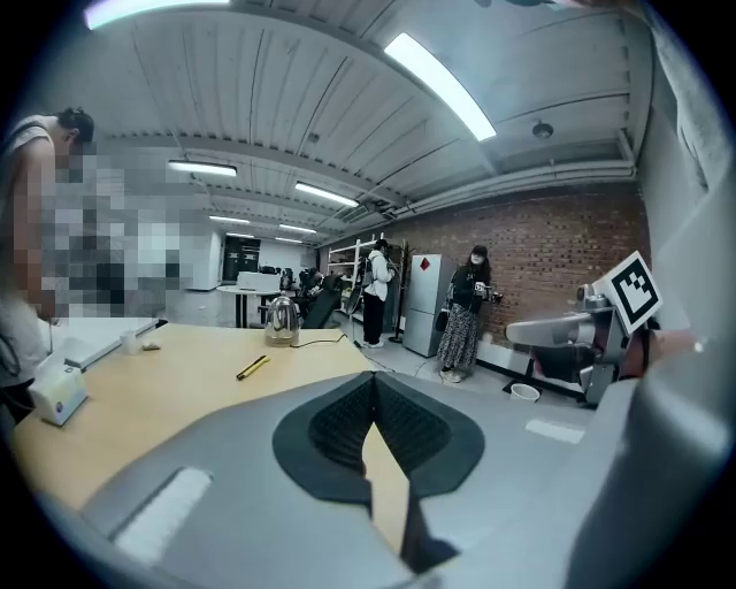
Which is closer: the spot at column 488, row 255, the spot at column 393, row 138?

the spot at column 393, row 138

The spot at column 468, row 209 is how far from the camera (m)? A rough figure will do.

2.5 m

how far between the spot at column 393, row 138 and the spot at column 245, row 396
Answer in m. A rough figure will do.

2.7 m

